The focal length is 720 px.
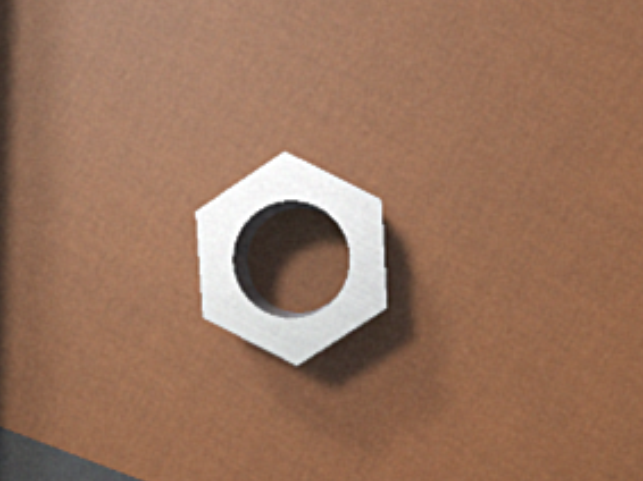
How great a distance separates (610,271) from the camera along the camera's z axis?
0.167m

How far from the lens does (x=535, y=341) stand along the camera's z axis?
0.548 ft

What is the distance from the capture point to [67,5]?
176 millimetres

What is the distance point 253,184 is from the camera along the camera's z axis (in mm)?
151

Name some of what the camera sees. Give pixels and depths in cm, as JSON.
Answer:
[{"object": "nut", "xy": [235, 248], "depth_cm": 15.3}]

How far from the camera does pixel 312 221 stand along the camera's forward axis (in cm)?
17.1

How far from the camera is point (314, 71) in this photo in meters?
0.172
